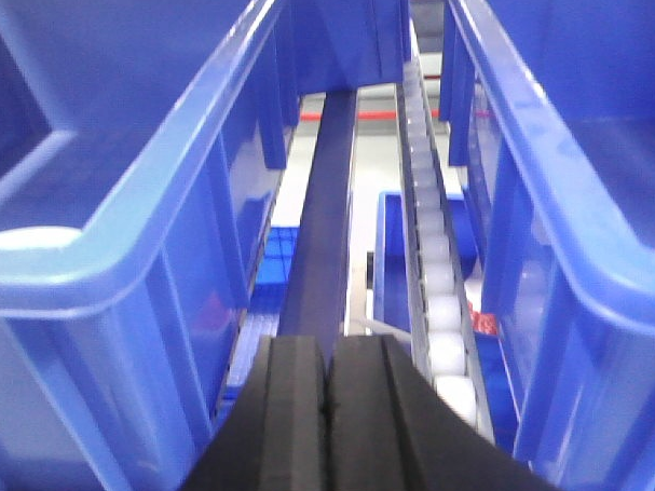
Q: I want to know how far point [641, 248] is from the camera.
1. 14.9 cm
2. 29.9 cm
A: 1
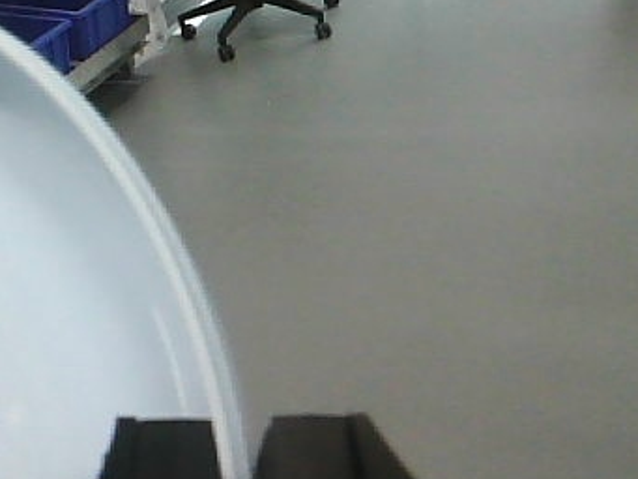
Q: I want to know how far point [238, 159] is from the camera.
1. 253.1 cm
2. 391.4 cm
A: 1
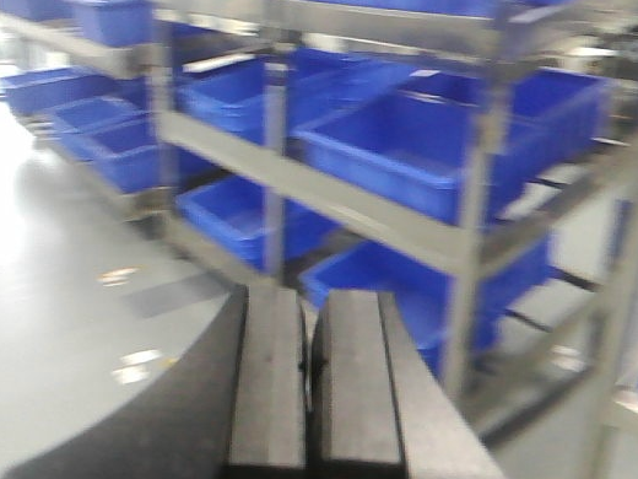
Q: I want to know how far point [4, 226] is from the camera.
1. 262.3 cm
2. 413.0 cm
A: 1
